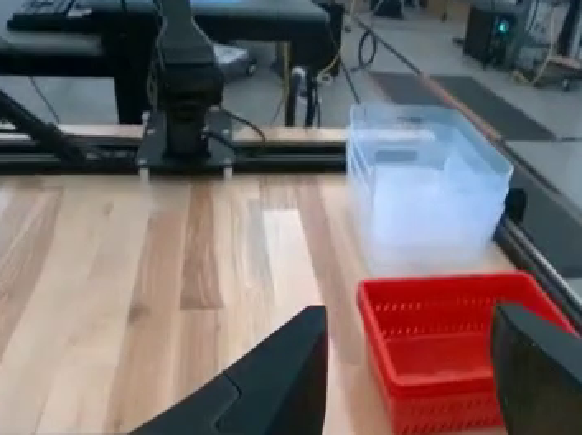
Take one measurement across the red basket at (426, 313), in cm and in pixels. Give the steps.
Actual size ≈ 12.2 cm
Edge pixels: (462, 275), (479, 425)
Size in the image = √((479 − 462)² + (425 − 275)²) = 151 px
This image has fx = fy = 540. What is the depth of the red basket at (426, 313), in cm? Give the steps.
Depth = focal length × actual size / size in the image = 540 × 12.2 / 151 = 43.6 cm
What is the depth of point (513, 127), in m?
3.837
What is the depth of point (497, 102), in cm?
432.5
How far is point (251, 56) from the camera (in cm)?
396.6
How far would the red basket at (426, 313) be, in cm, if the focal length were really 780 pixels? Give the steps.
Depth = focal length × actual size / size in the image = 780 × 12.2 / 151 = 63.0 cm
